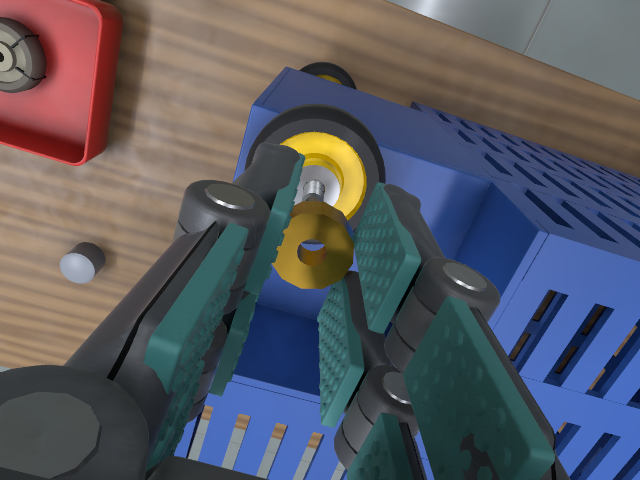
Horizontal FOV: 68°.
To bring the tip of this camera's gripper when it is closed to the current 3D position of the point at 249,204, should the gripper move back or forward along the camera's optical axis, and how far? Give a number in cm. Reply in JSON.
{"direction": "back", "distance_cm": 4.4}

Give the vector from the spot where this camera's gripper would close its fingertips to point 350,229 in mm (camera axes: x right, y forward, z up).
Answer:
(12, 13, 11)

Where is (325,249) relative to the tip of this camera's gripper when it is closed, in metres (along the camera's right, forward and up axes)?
(0.004, 0.015, 0.005)

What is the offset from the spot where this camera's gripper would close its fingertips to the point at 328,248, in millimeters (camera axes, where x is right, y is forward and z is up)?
(5, 8, 6)

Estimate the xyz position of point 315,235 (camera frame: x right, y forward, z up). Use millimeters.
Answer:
(-1, 136, 1)

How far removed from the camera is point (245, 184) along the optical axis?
0.10 metres

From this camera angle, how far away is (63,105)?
421 millimetres

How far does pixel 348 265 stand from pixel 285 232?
0.069 ft

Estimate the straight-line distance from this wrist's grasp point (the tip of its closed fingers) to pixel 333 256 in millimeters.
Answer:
12

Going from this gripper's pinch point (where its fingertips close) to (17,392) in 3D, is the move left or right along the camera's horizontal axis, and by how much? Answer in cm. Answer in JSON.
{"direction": "left", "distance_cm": 2.1}

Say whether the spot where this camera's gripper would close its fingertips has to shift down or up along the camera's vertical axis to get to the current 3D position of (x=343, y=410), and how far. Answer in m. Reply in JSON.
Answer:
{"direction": "down", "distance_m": 0.032}

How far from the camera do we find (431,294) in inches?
3.52

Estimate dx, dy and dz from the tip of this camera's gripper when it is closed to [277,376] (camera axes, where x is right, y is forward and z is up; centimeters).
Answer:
(-1.5, 7.2, -4.9)

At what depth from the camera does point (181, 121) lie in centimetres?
42.9

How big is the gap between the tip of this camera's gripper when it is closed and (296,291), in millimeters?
113

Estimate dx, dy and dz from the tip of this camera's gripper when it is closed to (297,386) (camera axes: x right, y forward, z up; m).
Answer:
(-0.007, 0.071, -0.053)

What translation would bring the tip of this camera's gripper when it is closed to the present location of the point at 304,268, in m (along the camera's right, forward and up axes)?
(-0.002, 0.011, 0.000)

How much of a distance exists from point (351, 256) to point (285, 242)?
20mm

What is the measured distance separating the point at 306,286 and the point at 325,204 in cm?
2.5

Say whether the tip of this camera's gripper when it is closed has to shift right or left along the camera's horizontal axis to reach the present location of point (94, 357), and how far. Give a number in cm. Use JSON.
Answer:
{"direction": "left", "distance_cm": 2.1}
